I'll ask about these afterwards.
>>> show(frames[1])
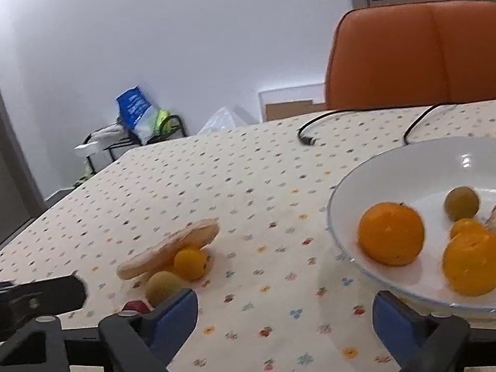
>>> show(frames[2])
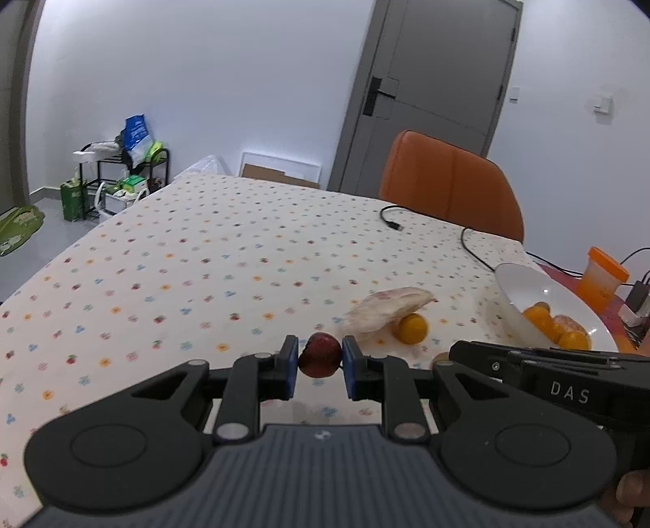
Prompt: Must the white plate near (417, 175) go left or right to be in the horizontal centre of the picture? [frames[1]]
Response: left

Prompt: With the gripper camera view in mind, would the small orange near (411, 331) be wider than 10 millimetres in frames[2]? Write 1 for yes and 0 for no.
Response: 1

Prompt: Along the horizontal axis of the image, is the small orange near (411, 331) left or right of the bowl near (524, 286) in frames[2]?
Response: left

